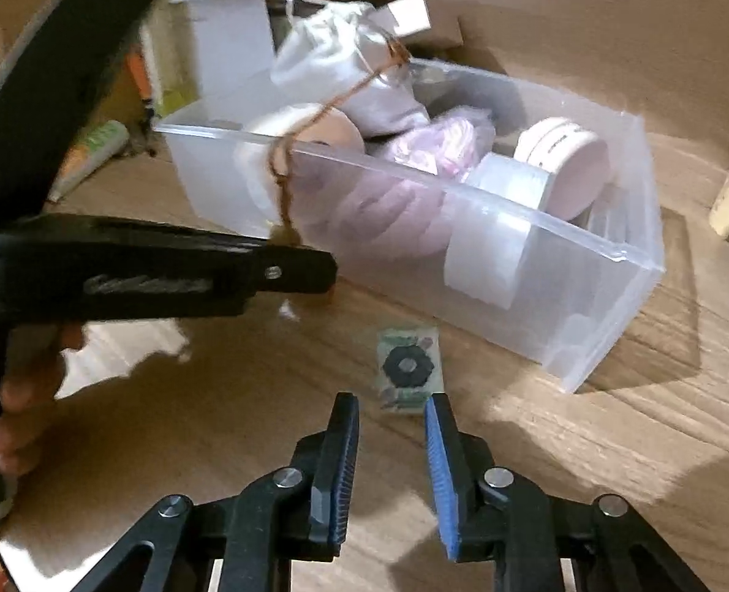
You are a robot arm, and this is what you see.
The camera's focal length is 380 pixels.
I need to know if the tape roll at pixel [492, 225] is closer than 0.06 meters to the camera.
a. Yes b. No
b.
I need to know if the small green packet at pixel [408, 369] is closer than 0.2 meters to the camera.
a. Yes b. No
a.
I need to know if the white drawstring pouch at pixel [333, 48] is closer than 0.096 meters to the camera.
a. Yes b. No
b.
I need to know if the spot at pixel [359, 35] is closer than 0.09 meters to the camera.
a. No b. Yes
a.
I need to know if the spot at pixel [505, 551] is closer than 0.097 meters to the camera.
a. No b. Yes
b.
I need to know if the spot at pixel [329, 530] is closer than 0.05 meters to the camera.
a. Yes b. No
b.
